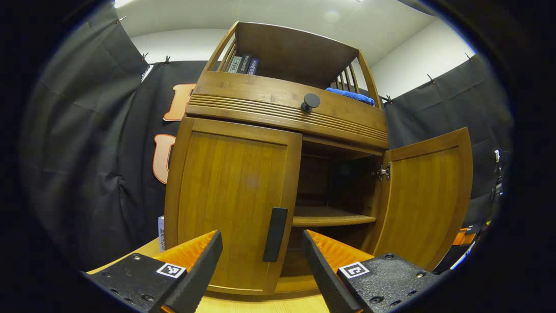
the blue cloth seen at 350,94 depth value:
18 in
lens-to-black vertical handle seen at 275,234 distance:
12 in
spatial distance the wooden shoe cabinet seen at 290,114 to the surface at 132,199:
42 in
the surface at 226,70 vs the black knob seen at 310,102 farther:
The surface at 226,70
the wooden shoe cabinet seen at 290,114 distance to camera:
15 in
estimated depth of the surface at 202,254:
3 in
